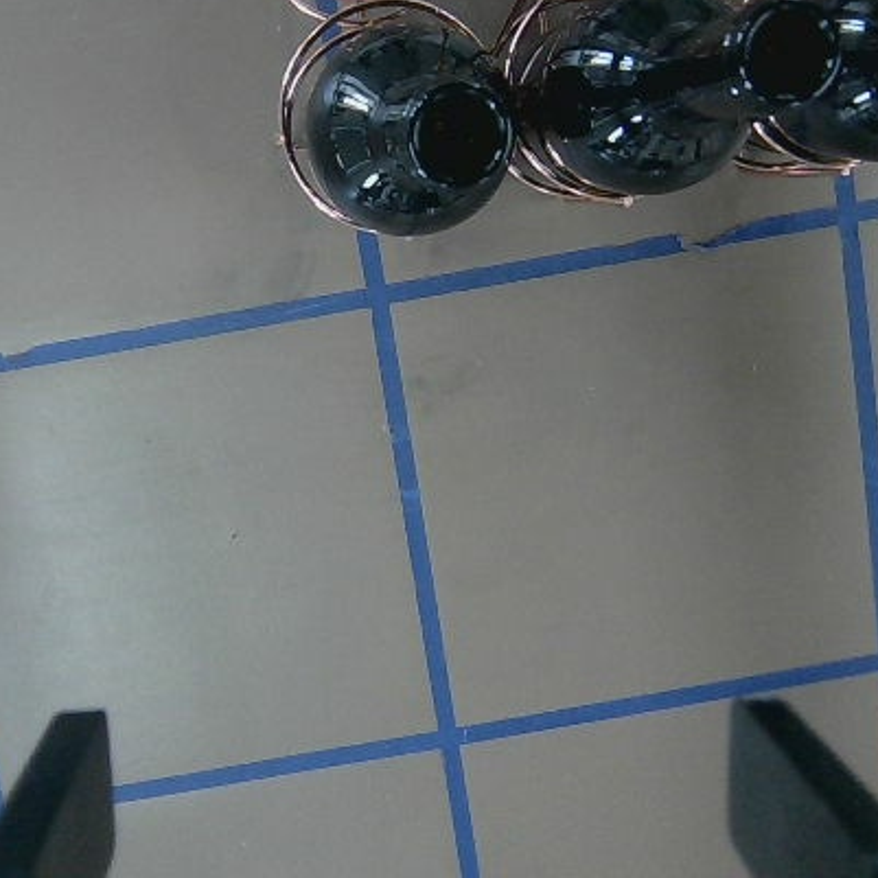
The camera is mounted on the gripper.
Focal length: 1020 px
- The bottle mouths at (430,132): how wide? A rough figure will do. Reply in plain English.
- The bottle mouths at (430,132) has a width of 2 centimetres.
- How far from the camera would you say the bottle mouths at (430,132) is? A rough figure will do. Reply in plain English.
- In camera coordinates, the bottle mouths at (430,132) has a depth of 25 centimetres.
